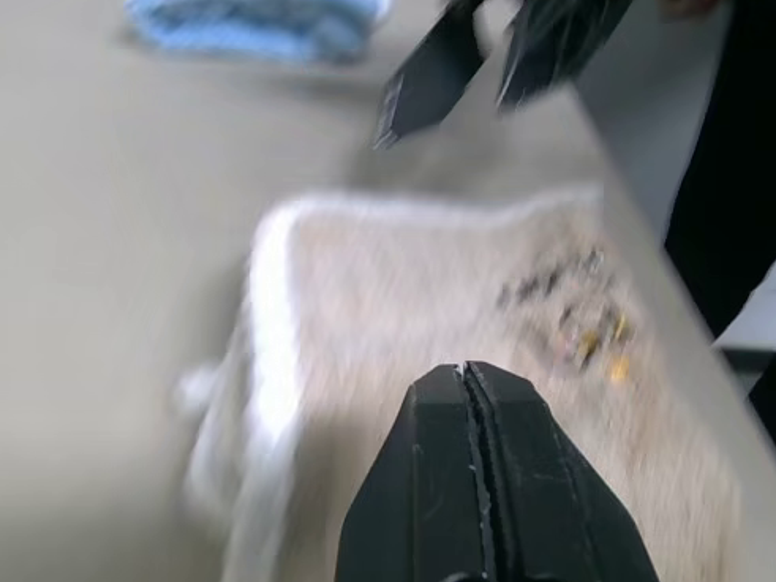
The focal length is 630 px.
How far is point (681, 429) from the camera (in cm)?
17.5
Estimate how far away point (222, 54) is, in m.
0.387
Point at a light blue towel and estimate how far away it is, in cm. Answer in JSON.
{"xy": [291, 3], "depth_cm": 37.3}
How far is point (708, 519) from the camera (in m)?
0.162
